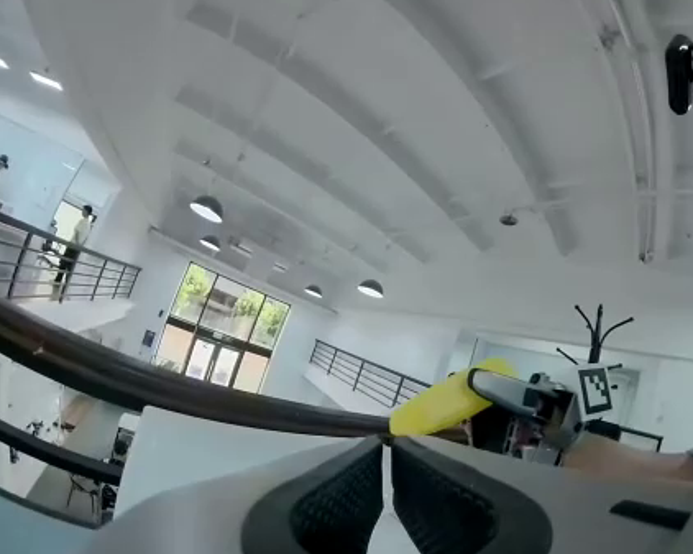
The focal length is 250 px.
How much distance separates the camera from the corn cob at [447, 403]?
0.22 m
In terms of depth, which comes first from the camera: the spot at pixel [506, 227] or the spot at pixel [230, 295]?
the spot at pixel [506, 227]
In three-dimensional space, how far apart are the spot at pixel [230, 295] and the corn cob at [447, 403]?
7.53 m
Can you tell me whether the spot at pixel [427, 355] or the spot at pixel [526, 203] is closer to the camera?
the spot at pixel [526, 203]
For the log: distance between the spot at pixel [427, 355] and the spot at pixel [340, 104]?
4.48 m
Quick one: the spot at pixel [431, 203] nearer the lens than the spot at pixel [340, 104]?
no
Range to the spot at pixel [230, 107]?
3.46 m
